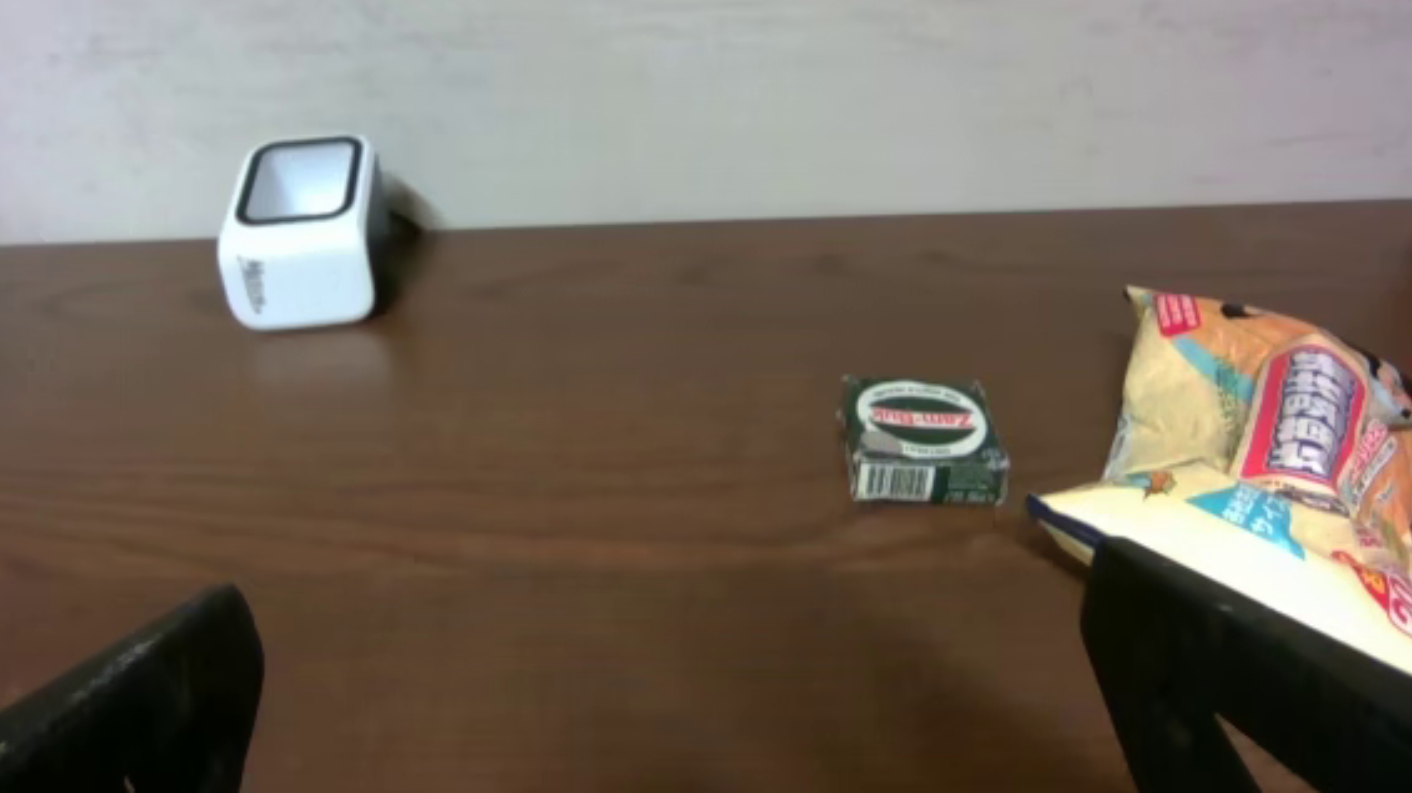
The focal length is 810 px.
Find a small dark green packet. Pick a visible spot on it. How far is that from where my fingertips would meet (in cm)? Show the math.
Where the fingertips would meet: at (644, 638), depth ≈ 9.5 cm
Small dark green packet: at (921, 447), depth ≈ 34.2 cm
Forward = object depth - fingertip depth = 34.2 - 9.5 = 24.7 cm
Right of the fingertips ≈ 11.7 cm
Down from the fingertips ≈ 1.0 cm
Straight-line distance = √(forward² + right² + down²) = √(24.7² + 11.7² + 1.0²) = 27.3 cm
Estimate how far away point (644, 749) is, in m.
0.26
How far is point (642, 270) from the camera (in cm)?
55.0
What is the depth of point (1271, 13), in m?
0.51
